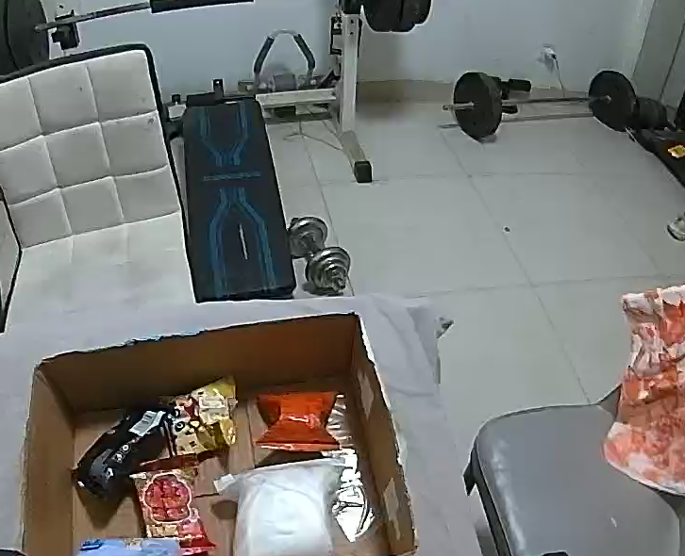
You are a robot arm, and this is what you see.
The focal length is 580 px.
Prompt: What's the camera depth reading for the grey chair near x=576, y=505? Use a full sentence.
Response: Relative to the camera, the grey chair near x=576, y=505 sits at a depth of 34.8 in.

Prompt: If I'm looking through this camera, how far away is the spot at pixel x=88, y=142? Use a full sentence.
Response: The spot at pixel x=88, y=142 has a depth from the camera of 45.9 in.

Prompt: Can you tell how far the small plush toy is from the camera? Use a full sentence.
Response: I can't tell, because I don't see any small plush toy.

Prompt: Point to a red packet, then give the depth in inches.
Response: x=171, y=505, 20.4 in

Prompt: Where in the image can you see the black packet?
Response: x=119, y=453

